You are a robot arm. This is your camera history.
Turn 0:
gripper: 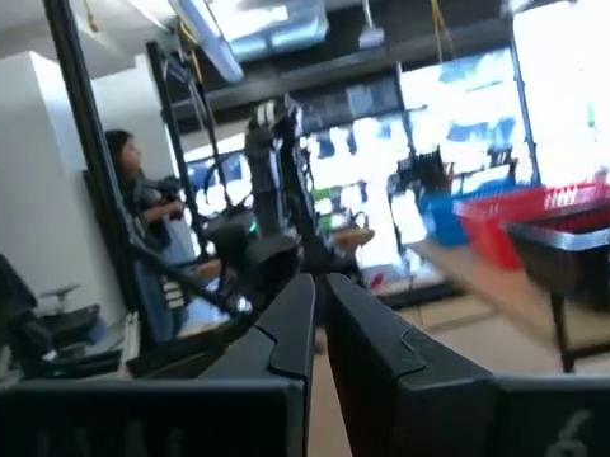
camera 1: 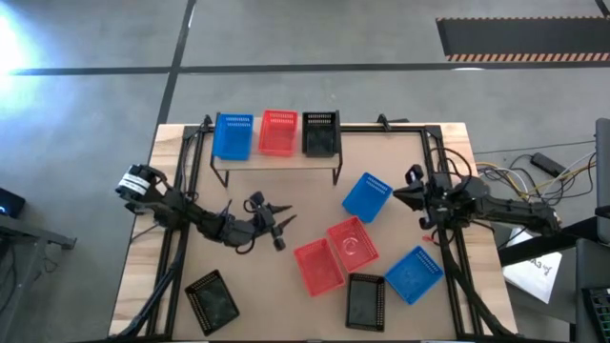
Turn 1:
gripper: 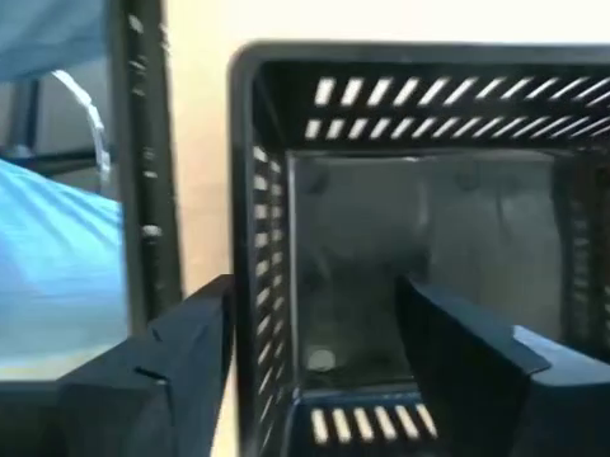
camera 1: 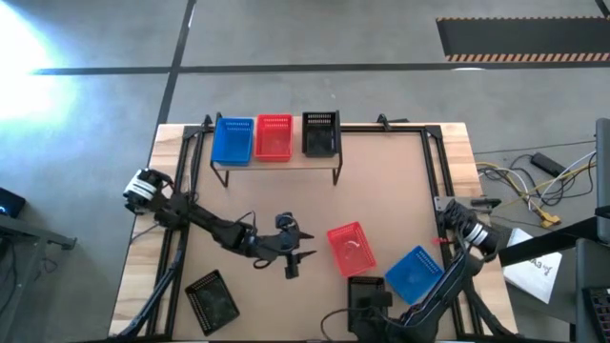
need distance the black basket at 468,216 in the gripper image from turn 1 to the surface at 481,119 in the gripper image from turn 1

0.04 meters

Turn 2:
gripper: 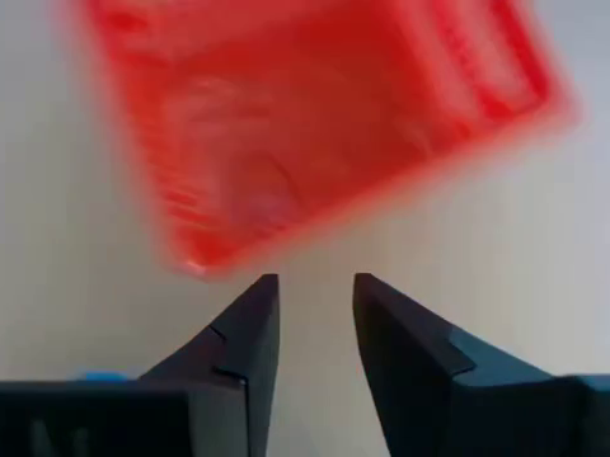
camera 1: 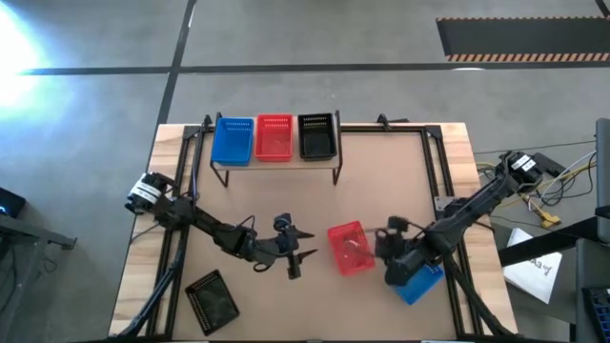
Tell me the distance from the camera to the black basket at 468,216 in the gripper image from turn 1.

0.15 meters

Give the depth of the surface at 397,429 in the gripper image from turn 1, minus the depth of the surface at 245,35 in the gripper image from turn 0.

-3.56 meters

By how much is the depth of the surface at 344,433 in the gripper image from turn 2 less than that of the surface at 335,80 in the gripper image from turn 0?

3.69 meters

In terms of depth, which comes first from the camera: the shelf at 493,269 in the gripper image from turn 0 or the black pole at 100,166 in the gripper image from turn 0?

The shelf

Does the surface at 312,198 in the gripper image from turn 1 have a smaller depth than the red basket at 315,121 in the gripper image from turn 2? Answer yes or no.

Yes

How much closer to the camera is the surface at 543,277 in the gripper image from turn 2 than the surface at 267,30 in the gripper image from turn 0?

3.48 meters

